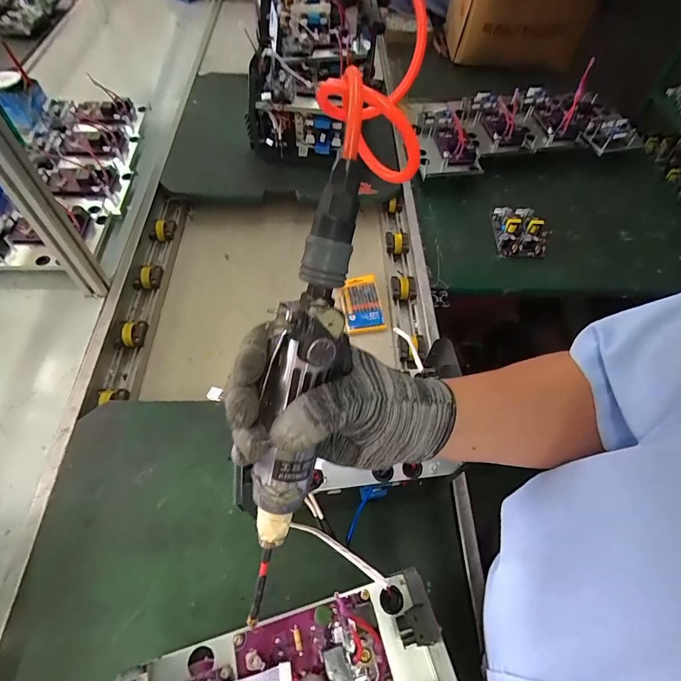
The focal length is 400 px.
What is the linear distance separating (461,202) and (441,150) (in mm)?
139

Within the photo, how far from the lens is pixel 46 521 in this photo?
0.58 meters

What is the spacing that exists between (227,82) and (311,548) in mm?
1241

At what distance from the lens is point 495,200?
1.01 m

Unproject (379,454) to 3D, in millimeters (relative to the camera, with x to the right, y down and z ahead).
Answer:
(26, 76, 268)

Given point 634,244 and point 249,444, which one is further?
point 634,244

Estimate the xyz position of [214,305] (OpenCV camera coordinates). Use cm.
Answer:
(-26.9, -7.4, 86.0)

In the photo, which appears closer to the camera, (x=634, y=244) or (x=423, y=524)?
(x=423, y=524)

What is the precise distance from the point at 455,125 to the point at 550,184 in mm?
293

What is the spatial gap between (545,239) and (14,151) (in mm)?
1003

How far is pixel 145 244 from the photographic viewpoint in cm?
91.1

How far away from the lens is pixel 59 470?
2.016ft

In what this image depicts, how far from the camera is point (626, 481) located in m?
0.24

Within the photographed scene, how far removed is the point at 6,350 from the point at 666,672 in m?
0.96

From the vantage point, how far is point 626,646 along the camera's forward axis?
0.20m

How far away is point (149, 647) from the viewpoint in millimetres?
497

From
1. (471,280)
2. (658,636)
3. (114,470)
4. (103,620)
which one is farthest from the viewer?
(471,280)

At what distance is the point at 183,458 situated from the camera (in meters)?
0.63

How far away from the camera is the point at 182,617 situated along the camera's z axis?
519 mm

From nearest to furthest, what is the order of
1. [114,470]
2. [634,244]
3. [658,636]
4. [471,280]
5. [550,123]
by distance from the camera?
[658,636]
[114,470]
[471,280]
[634,244]
[550,123]

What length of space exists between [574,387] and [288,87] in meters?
0.93

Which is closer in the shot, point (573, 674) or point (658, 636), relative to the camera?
point (658, 636)

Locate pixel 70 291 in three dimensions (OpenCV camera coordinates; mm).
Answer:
(-536, -97, 798)
